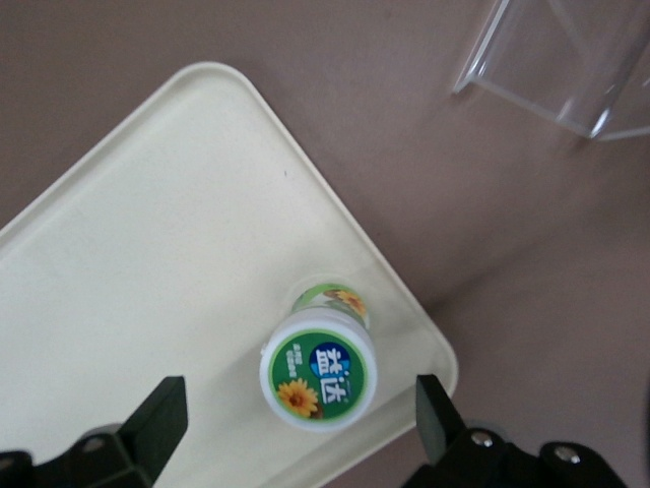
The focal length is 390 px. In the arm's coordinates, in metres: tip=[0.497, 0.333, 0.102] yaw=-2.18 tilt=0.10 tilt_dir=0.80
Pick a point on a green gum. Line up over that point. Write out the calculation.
Green gum: pixel (318, 368)
Where the gripper would land: (310, 362)
Error right in the picture ≈ 0.003 m
Error up in the picture ≈ -0.003 m
Picture right, in the arm's axes = (cos(yaw), sin(yaw)) = (cos(-2.18), sin(-2.18)) = (-0.572, -0.820)
Picture up, in the arm's axes = (-sin(yaw), cos(yaw)) = (0.820, -0.572)
Move = error right * picture right + error up * picture up = 0.003 * (-0.572, -0.820) + (-0.003) * (0.820, -0.572) = (-0.004, -0.001) m
Target = tip + move = (0.497, 0.333) + (-0.004, -0.001) = (0.493, 0.332) m
Distance to move = sqrt((-0.004)^2 + (-0.001)^2) = 0.004 m
Already lined up (within 0.02 m)? 0.004 < 0.02, so yes
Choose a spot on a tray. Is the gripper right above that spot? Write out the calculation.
Tray: pixel (153, 264)
Where the gripper would land: (310, 362)
Error right in the picture ≈ -0.120 m
Error up in the picture ≈ 0.029 m
Picture right, in the arm's axes = (cos(yaw), sin(yaw)) = (cos(-2.18), sin(-2.18)) = (-0.572, -0.820)
Picture up, in the arm's axes = (-sin(yaw), cos(yaw)) = (0.820, -0.572)
Move = error right * picture right + error up * picture up = -0.120 * (-0.572, -0.820) + 0.029 * (0.820, -0.572) = (0.092, 0.082) m
Target = tip + move = (0.497, 0.333) + (0.092, 0.082) = (0.589, 0.415) m
Distance to move = sqrt(0.092^2 + 0.082^2) = 0.123 m
Lined up (within 0.02 m)? 0.123 >= 0.02, so no
